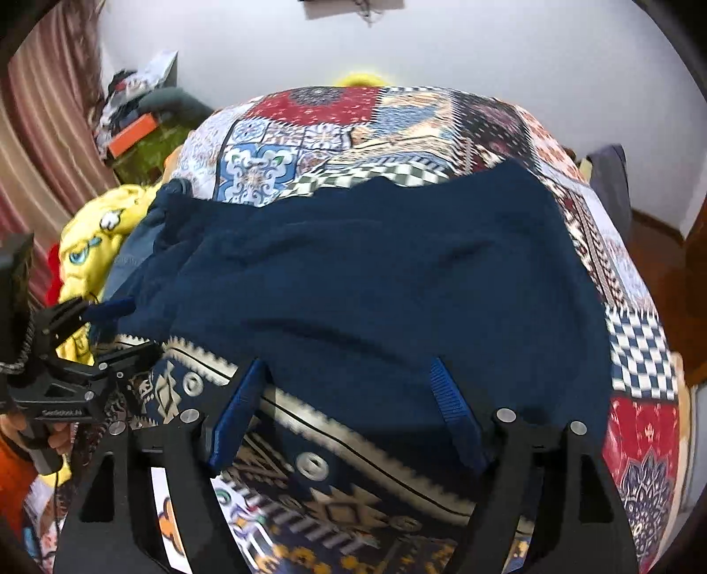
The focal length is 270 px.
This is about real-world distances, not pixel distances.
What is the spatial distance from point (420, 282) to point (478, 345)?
0.041m

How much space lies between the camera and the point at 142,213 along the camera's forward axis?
0.369 meters

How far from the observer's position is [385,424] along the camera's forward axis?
96mm

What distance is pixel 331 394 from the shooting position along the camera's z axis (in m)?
0.105

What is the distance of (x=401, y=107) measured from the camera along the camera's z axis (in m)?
0.383

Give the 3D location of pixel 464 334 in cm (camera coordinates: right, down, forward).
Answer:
(5.2, 1.9, 11.1)

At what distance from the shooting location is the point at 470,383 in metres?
0.085

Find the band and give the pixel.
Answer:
(309, 424)

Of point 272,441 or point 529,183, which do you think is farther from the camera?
point 529,183

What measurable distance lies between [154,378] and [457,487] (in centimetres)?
16.6

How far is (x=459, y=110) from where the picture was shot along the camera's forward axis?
1.018ft

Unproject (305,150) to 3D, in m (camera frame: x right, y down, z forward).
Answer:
(-0.062, -0.220, 0.381)

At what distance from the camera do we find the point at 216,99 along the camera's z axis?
1095 mm

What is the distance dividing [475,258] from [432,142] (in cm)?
21.7

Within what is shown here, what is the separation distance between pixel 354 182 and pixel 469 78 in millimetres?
1018

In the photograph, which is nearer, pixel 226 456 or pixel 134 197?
pixel 226 456

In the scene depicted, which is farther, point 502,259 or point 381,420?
point 502,259

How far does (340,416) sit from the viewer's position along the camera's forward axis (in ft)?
0.325
